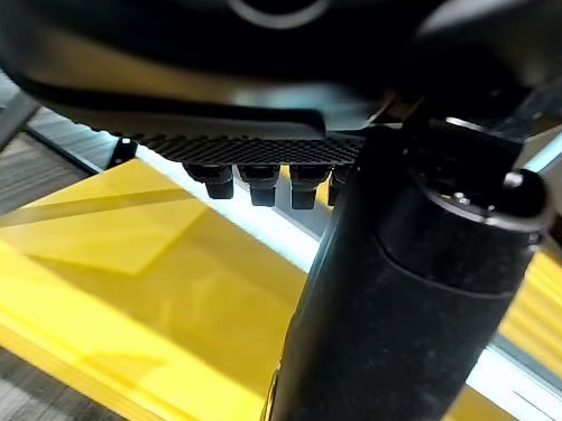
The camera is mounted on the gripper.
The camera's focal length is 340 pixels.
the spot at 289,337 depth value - 82 mm
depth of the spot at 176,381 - 454 mm
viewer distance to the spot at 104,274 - 525 mm
